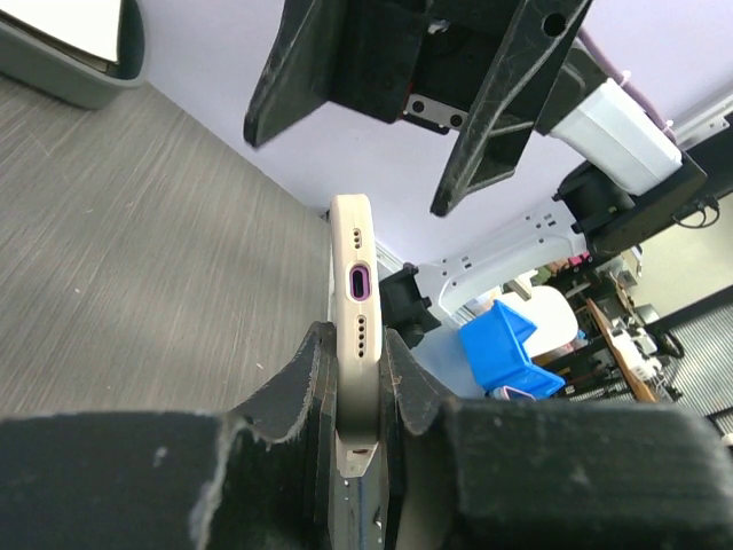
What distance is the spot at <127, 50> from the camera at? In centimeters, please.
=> 54.3 cm
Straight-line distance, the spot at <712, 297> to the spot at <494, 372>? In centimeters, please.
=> 404.2 cm
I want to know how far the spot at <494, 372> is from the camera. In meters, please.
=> 0.876 m
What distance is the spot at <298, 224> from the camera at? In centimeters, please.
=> 73.0 cm
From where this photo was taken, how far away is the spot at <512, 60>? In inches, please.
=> 6.2 in
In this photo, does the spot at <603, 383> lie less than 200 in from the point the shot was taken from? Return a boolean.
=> True
